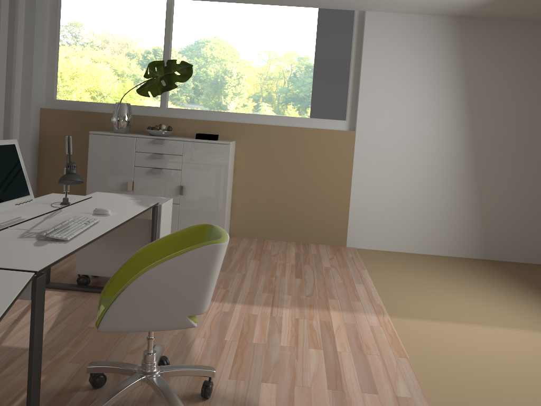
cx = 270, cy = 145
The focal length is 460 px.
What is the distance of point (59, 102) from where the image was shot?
5.43m

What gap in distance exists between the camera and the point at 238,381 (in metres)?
2.38

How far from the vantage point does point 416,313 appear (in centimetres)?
347

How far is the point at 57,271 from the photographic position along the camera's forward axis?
378 centimetres

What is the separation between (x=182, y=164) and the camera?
4.91m

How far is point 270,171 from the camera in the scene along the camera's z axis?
17.2 feet

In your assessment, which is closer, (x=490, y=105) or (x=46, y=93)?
(x=490, y=105)

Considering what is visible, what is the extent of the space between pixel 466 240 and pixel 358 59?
2.34 metres

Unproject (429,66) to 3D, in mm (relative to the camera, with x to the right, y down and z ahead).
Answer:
(1739, -860, 5092)

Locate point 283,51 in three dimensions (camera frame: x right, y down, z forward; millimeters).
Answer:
(147, -1066, 5282)

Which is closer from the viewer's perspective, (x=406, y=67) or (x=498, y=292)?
(x=498, y=292)

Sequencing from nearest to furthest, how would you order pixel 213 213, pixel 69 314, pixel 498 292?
pixel 69 314 < pixel 498 292 < pixel 213 213

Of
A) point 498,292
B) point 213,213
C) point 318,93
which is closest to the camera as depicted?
point 498,292

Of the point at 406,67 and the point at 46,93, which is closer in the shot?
the point at 406,67

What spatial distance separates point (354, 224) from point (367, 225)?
15 cm

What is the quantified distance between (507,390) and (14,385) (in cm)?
251

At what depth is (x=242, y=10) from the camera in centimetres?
529

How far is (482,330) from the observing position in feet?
10.7

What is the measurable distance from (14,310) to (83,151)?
2582mm

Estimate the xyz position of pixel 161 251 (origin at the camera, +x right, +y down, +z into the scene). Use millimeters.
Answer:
(-534, 520, 2274)

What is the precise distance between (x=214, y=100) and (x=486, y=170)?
10.3ft

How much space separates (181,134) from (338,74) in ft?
6.25

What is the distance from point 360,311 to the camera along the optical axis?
343cm
